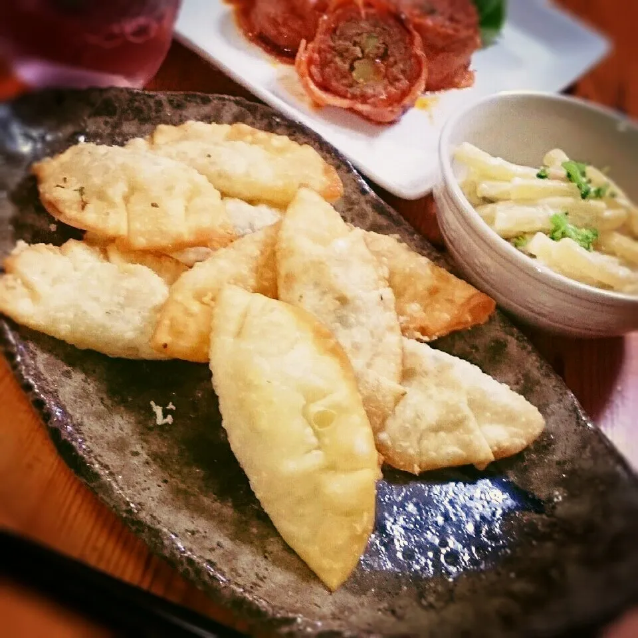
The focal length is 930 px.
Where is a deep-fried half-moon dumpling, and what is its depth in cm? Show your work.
Pixel: (295, 426)
Opposite edges: (239, 288), (348, 573)
Size in pixels = √((348 − 239)² + (573 − 288)²) = 305 px
Physical size ≈ 8.0 cm
Depth = focal length × physical size / size in pixels = 930 × 8.0 / 305 = 24.4 cm
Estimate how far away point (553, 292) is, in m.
0.276
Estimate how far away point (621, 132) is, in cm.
28.0
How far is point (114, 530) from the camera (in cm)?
23.4
